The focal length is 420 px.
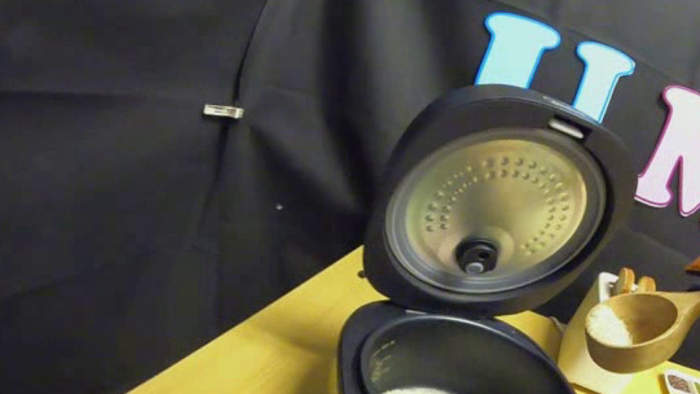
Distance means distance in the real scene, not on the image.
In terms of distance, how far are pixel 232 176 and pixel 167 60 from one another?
351mm

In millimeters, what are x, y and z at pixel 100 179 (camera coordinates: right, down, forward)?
(-480, -48, 686)

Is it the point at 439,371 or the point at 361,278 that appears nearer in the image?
the point at 439,371

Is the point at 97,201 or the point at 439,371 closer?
the point at 439,371

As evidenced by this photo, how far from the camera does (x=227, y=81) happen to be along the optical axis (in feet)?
2.912

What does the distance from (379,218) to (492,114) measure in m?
0.132

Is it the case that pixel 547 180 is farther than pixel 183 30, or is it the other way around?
pixel 183 30

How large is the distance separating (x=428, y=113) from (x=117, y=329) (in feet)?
2.938

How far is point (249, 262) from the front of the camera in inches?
39.00

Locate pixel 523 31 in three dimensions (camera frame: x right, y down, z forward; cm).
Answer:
(34.8, -41.0, 76.1)

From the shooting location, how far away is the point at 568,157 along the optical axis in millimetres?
299

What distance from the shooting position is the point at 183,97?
2.618 ft

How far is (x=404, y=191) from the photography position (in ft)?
1.077

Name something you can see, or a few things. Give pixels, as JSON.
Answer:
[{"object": "wooden spoon", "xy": [639, 331]}]

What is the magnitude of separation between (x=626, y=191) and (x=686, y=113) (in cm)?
61.1

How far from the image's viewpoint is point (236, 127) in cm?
92.9

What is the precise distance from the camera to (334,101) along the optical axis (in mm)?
899

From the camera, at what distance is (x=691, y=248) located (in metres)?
0.669
